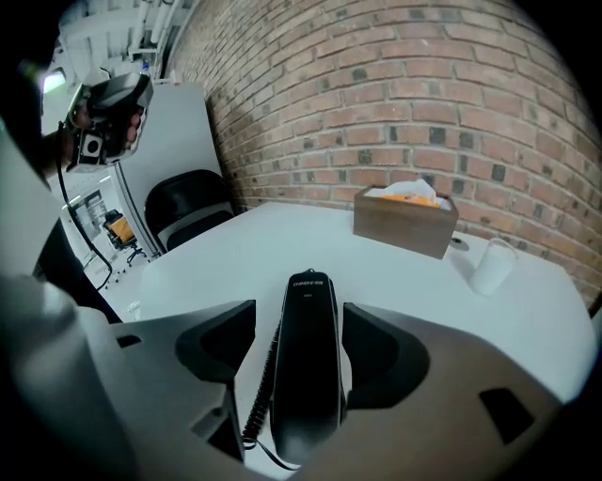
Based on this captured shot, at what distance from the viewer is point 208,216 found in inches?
27.69

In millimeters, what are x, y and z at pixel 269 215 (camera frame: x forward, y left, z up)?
(536, 115, 79)

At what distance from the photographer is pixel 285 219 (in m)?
0.479

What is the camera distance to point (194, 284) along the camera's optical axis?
259 millimetres

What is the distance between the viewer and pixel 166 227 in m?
0.526

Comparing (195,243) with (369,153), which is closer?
(369,153)

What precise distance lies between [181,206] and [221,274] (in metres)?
0.513

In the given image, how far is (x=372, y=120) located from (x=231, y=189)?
0.887 meters

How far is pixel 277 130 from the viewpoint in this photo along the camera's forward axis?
1.552 feet

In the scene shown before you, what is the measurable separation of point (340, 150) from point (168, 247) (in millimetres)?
841

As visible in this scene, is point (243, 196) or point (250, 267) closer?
point (250, 267)

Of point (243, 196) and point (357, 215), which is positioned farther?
point (243, 196)

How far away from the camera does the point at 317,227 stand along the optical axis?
1.294ft

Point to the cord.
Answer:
(255, 404)

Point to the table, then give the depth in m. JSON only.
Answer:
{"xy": [234, 246], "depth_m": 0.373}

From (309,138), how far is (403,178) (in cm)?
32.1

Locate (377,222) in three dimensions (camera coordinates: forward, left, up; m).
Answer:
(0.276, -0.164, 0.029)

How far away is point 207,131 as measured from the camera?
59.1 cm

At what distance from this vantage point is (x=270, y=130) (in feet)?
1.613

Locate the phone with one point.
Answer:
[307,376]
